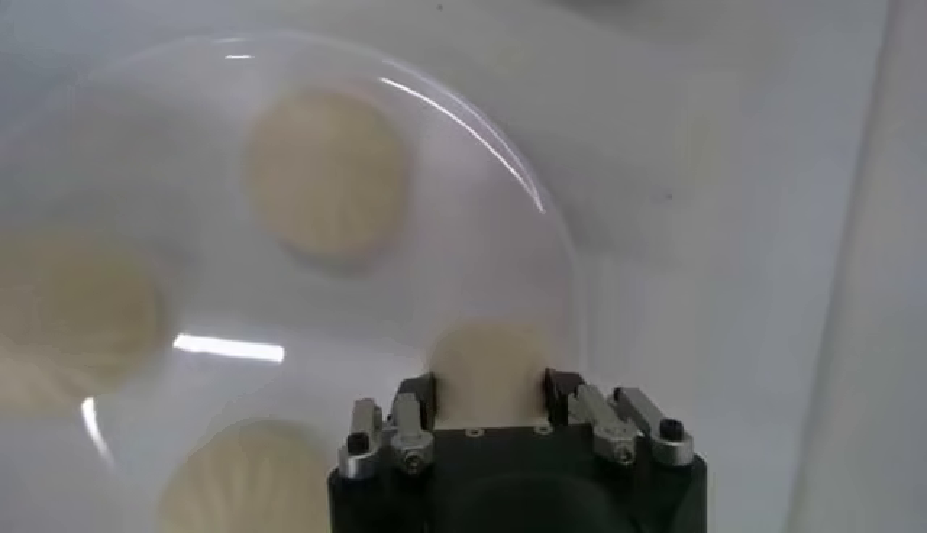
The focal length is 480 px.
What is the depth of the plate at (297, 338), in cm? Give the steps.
Actual size: about 18.8 cm
Opposite edges: (156, 49), (299, 421)
Size in the image = sqrt((299 - 156)^2 + (421 - 49)^2) = 399 px
Depth = focal length * actual size / size in the image = 480 * 18.8 / 399 = 22.6 cm
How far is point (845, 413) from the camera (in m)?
0.337
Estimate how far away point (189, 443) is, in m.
0.223
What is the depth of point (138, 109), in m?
0.217
